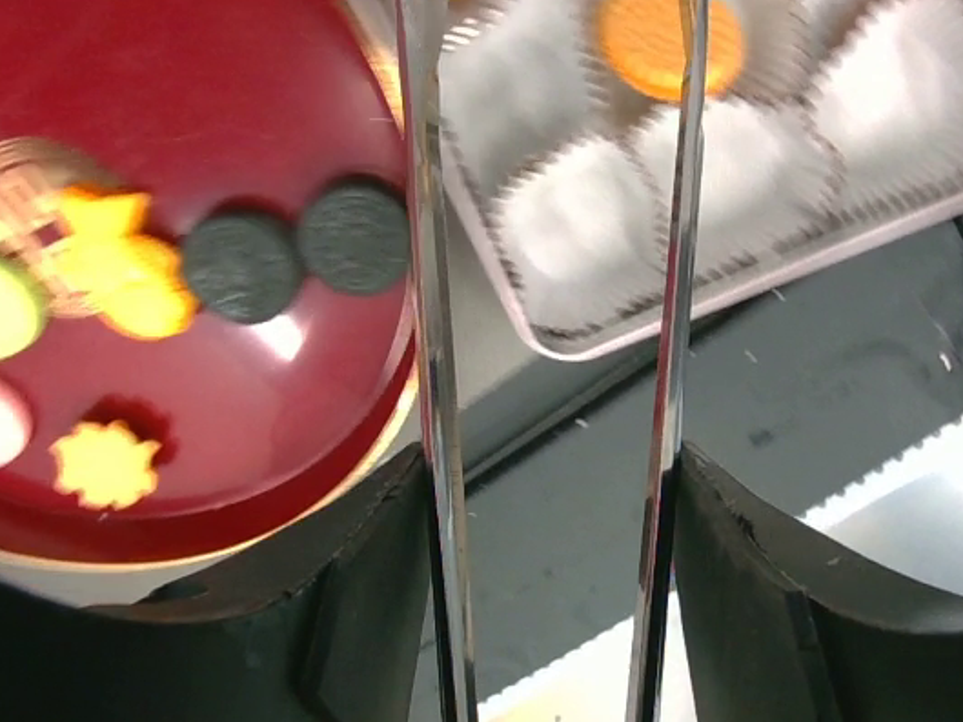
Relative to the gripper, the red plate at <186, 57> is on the left.
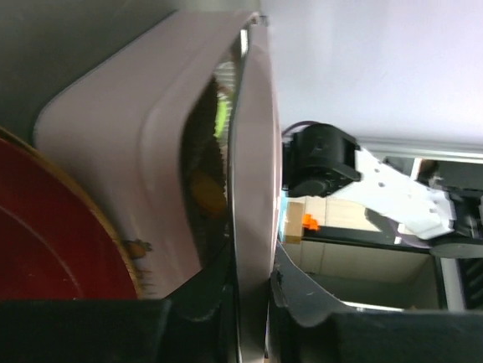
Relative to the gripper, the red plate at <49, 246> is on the left.
